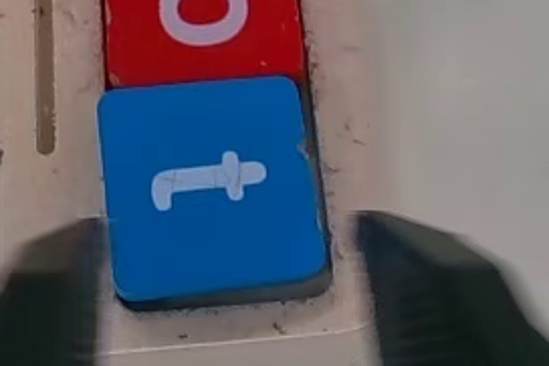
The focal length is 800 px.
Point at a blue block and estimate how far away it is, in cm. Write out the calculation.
Pixel: (208, 160)
Opposite edges: (203, 83), (223, 301)
Size in pixels = √((223 − 203)² + (301 − 83)²) = 219 px
Real size ≈ 3.2 cm
Depth = focal length × real size / size in pixels = 800 × 3.2 / 219 = 11.7 cm
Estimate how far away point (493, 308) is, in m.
0.073
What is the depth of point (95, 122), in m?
0.131
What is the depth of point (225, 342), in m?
0.120
